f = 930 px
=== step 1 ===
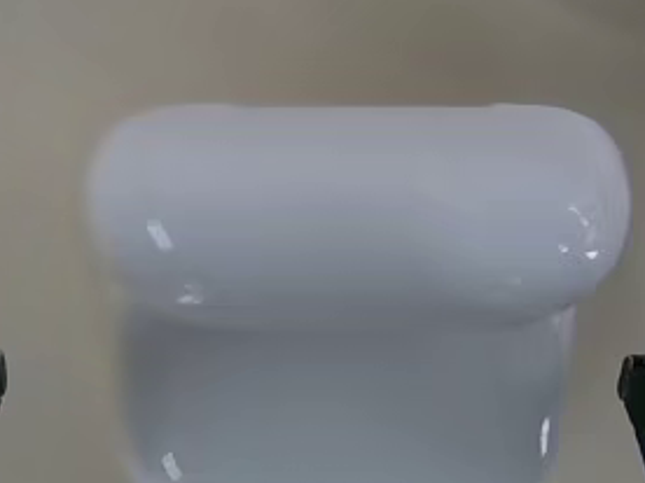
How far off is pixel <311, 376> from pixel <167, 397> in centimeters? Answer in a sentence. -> Measured point to point, pixel <167, 397> and pixel <311, 376> are 1.6 cm apart.
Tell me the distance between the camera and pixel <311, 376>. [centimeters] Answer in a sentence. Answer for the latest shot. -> Along the camera's viewing axis, pixel <311, 376> is 9.5 cm out.
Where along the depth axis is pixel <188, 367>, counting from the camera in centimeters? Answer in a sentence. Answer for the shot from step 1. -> Judging by eye, pixel <188, 367> is 9.6 cm from the camera.
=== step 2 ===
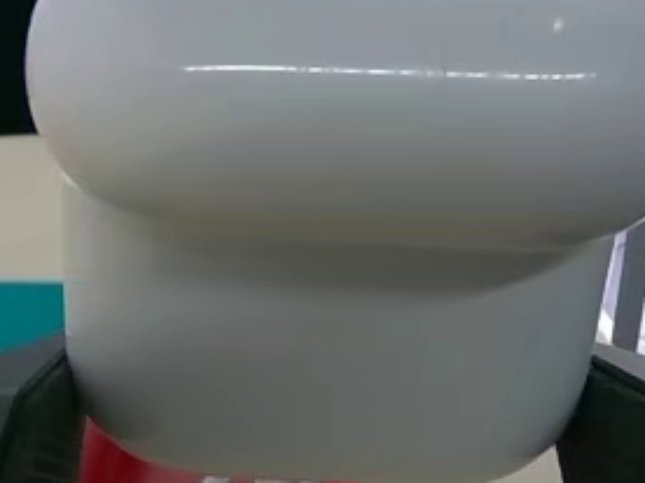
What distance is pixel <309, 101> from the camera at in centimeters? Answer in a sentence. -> The camera is separated from pixel <309, 101> by 7.2 cm.
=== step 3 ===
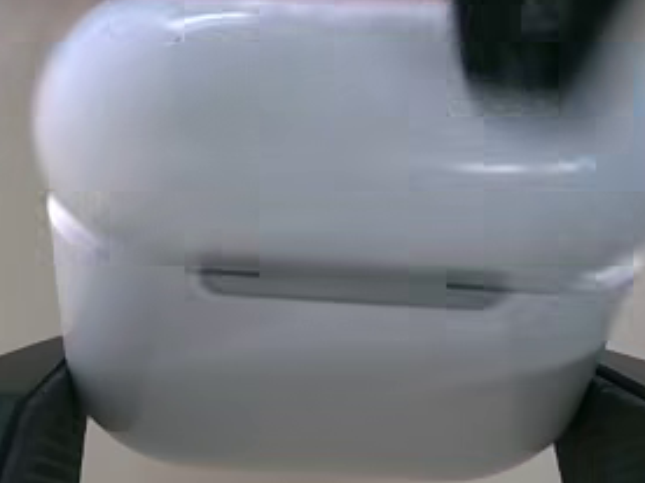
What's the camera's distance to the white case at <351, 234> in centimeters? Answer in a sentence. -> The z-distance from the camera to the white case at <351, 234> is 7.0 cm.
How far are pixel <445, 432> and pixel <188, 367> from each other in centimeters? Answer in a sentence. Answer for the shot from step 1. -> The segment joining pixel <445, 432> and pixel <188, 367> has a length of 2.8 cm.
